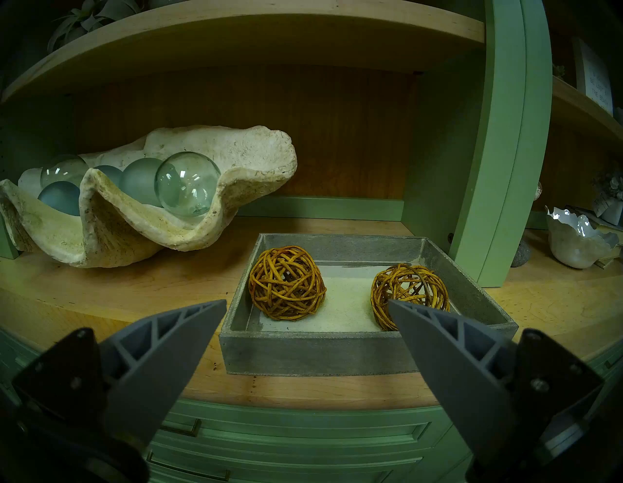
is there a grey tray here
True or false? -> true
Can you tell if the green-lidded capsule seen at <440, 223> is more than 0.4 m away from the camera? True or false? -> not in the image
